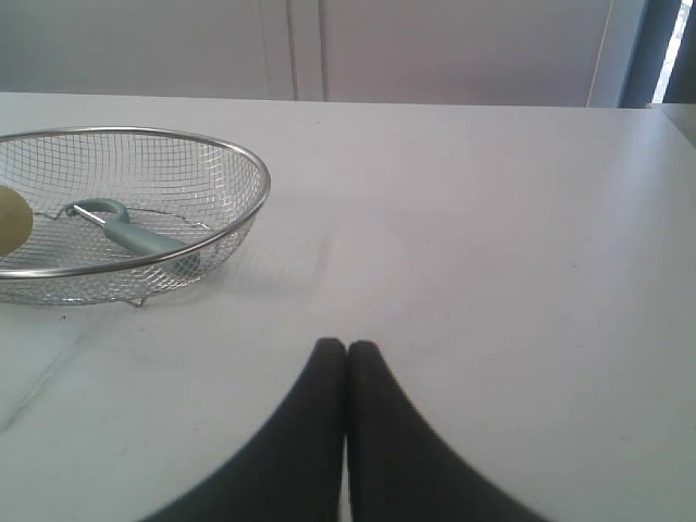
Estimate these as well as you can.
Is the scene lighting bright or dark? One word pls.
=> Bright
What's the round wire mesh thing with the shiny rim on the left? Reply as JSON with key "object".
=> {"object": "metal wire mesh basket"}
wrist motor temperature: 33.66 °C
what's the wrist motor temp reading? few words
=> 33.66 °C
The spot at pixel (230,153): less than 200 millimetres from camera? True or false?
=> false
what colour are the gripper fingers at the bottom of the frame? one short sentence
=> The gripper fingers are black.
